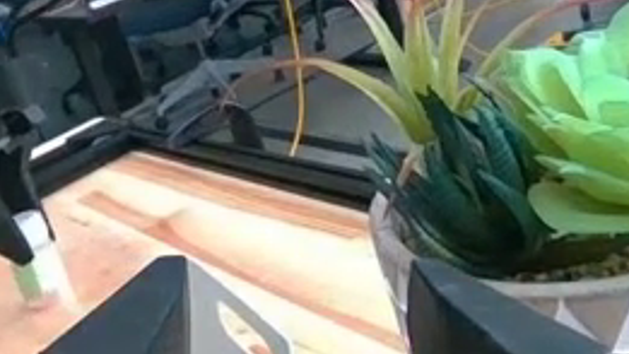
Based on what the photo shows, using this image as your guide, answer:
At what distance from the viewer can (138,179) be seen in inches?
29.31

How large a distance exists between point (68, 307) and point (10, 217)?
76 millimetres

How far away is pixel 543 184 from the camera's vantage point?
0.686ft

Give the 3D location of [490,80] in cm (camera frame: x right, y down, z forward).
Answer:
(5.0, -2.8, 23.2)

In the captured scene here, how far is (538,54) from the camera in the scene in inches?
9.37

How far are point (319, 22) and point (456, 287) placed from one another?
406.2 centimetres

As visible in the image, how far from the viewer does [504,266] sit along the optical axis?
8.52 inches

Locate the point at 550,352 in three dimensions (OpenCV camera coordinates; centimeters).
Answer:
(2.3, 1.7, 7.9)

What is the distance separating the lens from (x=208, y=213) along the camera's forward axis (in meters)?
0.627

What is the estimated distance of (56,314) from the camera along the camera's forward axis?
0.543 metres

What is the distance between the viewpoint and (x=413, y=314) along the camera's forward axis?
0.104 metres

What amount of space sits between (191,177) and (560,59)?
1.677 feet

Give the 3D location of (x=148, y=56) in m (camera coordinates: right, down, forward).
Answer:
(-0.782, -0.564, 3.602)

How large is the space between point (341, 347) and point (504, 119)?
0.752 ft

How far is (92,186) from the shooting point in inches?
29.89

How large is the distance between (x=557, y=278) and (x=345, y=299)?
257 millimetres

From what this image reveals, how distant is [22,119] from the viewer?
526 mm
